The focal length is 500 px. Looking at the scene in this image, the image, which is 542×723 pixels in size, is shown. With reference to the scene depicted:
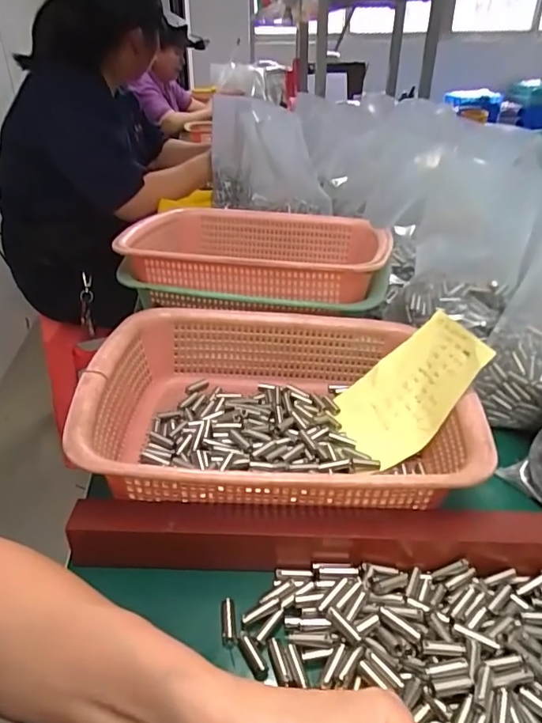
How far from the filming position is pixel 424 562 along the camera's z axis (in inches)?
13.09

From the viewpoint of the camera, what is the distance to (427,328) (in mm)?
471

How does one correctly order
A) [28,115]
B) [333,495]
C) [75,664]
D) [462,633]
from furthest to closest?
[28,115]
[333,495]
[462,633]
[75,664]

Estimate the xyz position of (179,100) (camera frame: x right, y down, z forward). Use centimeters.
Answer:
(-36.1, -102.9, 197.9)

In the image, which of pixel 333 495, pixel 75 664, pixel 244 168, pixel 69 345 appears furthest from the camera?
pixel 69 345

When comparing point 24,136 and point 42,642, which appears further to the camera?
point 24,136

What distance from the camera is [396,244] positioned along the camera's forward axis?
661 mm

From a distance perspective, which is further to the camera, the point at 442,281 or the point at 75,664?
the point at 442,281

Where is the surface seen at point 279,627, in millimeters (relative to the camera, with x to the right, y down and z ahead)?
(5, 161, 303)

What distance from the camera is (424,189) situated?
60.8 centimetres

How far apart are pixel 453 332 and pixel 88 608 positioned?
349mm

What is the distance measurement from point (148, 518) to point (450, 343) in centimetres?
28.5

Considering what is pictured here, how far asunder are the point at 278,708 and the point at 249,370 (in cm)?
33.4

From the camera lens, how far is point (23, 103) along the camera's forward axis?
961 millimetres

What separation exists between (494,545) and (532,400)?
0.169 metres

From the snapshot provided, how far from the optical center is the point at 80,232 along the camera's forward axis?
3.612 feet

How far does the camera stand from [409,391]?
449mm

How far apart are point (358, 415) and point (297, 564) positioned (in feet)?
0.557

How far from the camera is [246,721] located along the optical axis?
0.196 metres

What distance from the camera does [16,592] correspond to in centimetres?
25.9

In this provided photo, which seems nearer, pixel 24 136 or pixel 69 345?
pixel 24 136

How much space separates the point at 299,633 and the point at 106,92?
3.543 ft

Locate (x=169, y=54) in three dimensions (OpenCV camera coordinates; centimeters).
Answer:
(-36.7, -111.1, 181.1)
